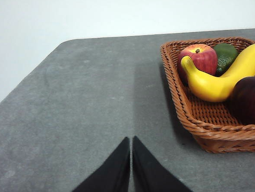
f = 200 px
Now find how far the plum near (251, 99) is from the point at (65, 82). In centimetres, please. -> about 35.4 centimetres
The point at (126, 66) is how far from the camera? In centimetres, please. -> about 49.0 centimetres
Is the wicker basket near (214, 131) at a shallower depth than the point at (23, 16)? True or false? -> true
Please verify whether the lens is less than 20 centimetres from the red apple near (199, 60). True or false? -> false
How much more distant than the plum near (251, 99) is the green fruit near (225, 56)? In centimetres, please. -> about 11.5 centimetres
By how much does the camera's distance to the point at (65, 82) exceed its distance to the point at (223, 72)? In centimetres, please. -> about 7.9 centimetres
